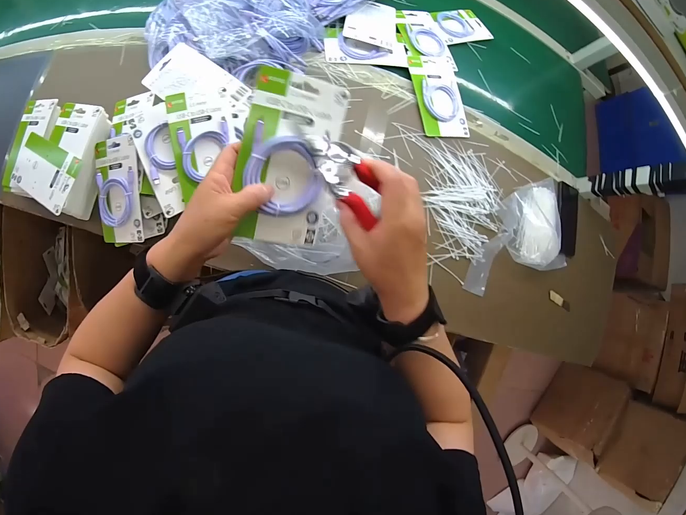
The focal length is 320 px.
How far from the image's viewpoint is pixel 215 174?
27.3cm

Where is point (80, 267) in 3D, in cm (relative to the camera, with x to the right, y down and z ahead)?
(-74.0, 1.6, 68.7)

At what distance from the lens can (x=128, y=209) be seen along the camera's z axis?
0.420m

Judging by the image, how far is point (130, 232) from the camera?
1.440 feet

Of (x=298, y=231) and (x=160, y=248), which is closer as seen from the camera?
(x=160, y=248)

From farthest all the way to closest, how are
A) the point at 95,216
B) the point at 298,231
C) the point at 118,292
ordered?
the point at 95,216
the point at 298,231
the point at 118,292

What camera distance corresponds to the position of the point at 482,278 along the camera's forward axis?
58.9 centimetres

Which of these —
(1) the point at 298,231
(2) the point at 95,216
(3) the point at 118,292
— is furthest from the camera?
(2) the point at 95,216

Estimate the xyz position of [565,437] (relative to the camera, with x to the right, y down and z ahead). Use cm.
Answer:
(129.1, 95.2, 125.7)

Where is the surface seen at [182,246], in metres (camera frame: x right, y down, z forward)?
(-0.142, -0.011, 0.260)

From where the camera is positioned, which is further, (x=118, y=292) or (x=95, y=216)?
(x=95, y=216)

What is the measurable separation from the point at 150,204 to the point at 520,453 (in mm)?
2060

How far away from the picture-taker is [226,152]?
28.0 cm

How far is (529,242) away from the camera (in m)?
0.599

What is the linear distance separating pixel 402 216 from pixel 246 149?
159mm

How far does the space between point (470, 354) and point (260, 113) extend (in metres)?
1.172

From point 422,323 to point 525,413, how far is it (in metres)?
1.625

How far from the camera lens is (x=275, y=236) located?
330mm

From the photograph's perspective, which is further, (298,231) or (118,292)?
(298,231)

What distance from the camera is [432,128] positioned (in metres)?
0.559

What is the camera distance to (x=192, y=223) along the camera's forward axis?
260 millimetres

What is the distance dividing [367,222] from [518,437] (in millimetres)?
1836

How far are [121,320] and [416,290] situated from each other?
0.912 feet
